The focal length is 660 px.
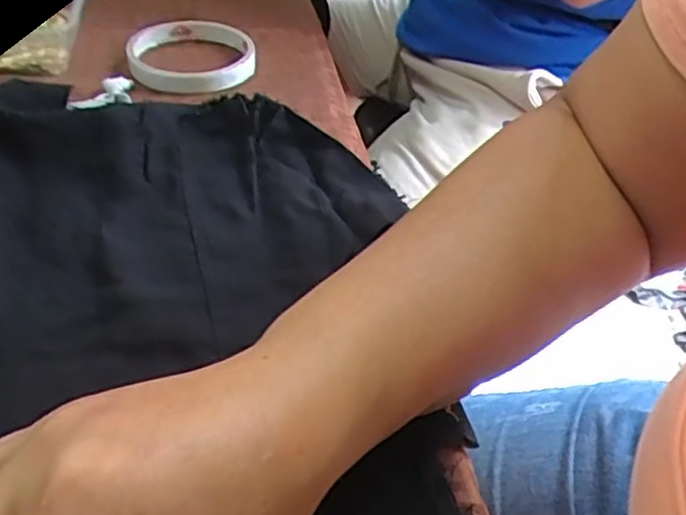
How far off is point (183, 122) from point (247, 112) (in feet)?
0.119

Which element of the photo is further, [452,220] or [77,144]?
[77,144]

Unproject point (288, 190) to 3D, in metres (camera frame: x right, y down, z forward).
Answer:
(-0.028, -0.034, 0.340)

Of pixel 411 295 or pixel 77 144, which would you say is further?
pixel 77 144

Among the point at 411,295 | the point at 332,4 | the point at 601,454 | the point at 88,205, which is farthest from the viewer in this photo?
the point at 332,4

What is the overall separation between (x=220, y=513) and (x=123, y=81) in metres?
0.321

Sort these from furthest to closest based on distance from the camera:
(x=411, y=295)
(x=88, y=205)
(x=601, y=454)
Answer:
(x=601, y=454) > (x=88, y=205) > (x=411, y=295)

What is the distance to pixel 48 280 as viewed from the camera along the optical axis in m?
0.286

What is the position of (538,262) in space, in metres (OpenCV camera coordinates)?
(0.072, 0.002, 0.242)

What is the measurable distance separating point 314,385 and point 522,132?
16.2 centimetres

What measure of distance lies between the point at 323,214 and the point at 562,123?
11.7 cm

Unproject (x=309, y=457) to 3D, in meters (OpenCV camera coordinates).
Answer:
(-0.009, 0.054, 0.179)

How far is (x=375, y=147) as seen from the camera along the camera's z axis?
2.267 ft

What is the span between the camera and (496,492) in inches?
15.96

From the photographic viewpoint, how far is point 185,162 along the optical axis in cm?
35.3

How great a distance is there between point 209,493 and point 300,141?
241 millimetres

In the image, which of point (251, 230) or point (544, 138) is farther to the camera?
point (251, 230)

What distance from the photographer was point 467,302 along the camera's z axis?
8.76 inches

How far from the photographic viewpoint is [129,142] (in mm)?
344

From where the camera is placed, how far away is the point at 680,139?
241 millimetres

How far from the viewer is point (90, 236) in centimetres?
30.4

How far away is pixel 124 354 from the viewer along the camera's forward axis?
0.260m

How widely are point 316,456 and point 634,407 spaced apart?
0.966 ft
